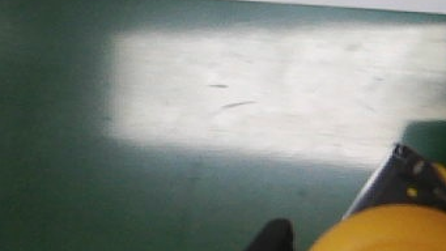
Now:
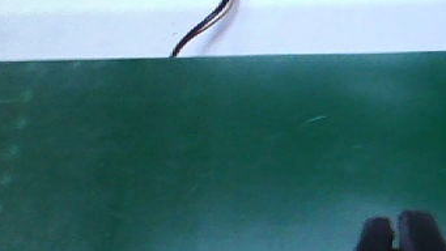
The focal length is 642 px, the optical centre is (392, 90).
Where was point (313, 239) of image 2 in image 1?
[244, 228]
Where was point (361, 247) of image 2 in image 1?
on the gripper
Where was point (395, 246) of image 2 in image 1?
on the gripper
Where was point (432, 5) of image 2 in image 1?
out of view
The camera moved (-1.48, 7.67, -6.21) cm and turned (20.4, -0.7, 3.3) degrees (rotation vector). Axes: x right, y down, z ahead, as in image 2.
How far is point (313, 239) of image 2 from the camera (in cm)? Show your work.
Match in image 1: (244, 228)
Lens distortion: small
Without the rotation = (244, 228) rotated by (-20.4, 0.7, -3.3) degrees = (246, 509)
Shift in y = 509 - 239 = 270 px
Pixels from centre = 509 - 90 = 419 px
Depth = (focal length * move down - pixels from centre * move ahead) / shift = (642 * 7.67 - 419 * (-6.21)) / 270 = (4924.14 - (-2601.99)) / 270 = 7526.13 / 270 = 27.9 cm
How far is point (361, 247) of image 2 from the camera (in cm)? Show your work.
Match in image 1: it moves with the camera, so can't triangulate
Depth: about 9.8 cm
